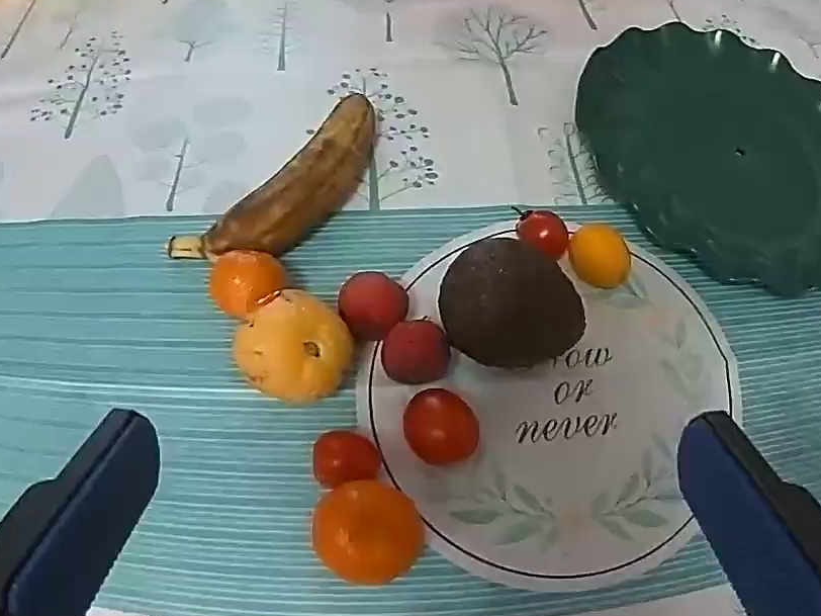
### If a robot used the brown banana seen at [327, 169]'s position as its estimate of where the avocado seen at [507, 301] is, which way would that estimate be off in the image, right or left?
Left

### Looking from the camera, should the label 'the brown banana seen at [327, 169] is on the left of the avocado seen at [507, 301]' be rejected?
No

